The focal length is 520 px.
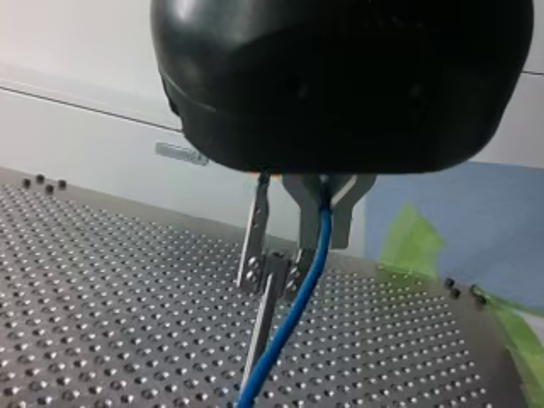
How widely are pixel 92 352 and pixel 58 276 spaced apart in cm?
11.6

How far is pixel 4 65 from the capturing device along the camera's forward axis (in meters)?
1.340

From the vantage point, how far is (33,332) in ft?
1.154

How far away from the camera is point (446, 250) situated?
808 mm

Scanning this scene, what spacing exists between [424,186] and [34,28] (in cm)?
104.2

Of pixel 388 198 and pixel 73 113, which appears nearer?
pixel 388 198

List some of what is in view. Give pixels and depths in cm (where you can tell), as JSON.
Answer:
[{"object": "blue cable", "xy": [306, 288]}, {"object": "thin post", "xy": [259, 327], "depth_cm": 24.4}]

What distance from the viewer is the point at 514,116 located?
1.165m

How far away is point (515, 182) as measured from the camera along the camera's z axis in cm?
98.7

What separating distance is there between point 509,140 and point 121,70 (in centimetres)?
95.4

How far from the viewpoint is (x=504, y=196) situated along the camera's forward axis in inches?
37.30

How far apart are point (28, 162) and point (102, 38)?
0.371m

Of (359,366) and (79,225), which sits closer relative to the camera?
(359,366)

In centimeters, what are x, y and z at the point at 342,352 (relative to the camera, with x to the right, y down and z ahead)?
(5.7, 11.9, 40.9)

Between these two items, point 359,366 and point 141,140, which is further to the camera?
point 141,140

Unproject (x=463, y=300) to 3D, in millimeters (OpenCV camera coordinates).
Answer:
(218, 109, 581)

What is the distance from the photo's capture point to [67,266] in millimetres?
453

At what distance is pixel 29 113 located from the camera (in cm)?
114.6
